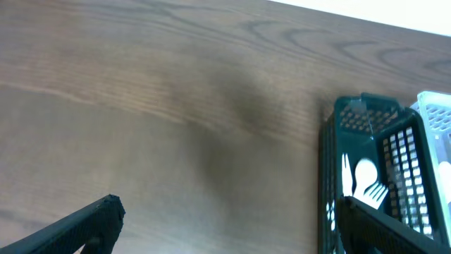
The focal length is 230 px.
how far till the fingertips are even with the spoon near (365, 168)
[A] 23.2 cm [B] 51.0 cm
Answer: A
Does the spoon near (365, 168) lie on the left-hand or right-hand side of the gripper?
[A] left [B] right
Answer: B
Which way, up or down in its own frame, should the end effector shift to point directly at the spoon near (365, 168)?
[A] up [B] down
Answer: B
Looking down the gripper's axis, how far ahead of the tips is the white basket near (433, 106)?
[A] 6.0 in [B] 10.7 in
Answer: B
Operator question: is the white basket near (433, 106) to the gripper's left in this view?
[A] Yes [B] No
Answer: B
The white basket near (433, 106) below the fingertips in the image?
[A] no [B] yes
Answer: A
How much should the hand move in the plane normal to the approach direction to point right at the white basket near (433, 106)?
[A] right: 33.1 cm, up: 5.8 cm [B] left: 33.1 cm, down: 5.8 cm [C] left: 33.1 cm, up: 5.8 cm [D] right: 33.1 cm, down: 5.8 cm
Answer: D
